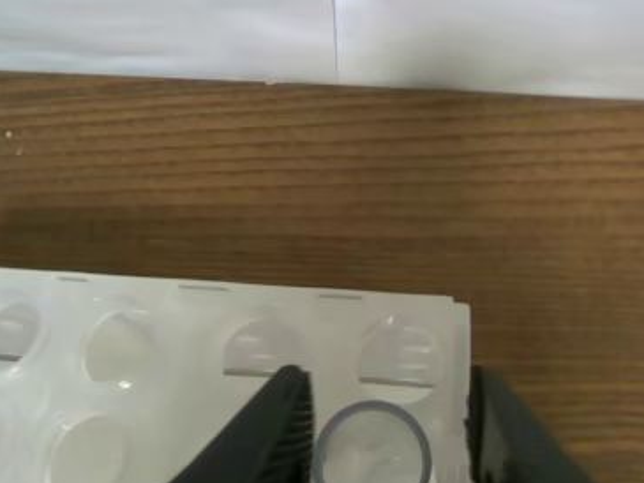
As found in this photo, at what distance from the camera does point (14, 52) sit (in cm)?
28.8

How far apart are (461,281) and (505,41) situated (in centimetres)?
10.8

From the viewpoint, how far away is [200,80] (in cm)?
28.6

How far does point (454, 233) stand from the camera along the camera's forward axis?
0.24 meters

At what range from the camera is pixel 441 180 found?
0.826 feet

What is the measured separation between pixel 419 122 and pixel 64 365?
0.19 metres

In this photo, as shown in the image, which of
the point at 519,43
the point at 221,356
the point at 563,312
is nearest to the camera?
the point at 221,356

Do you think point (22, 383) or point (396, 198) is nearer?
point (22, 383)

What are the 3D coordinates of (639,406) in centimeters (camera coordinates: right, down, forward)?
(11.7, 6.1, 20.3)

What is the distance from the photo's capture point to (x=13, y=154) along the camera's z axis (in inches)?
10.90

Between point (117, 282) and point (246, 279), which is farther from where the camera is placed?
point (246, 279)

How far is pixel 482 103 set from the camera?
0.27 metres

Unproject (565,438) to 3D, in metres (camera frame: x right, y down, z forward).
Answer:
(0.088, 0.071, 0.201)

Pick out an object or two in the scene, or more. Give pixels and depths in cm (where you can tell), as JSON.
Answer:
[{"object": "rack", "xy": [90, 413], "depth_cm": 12.9}, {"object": "test tube", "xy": [374, 464]}]

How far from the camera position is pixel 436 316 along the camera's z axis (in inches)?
4.91

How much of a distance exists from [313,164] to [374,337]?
0.484ft

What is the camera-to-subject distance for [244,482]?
2.58 inches
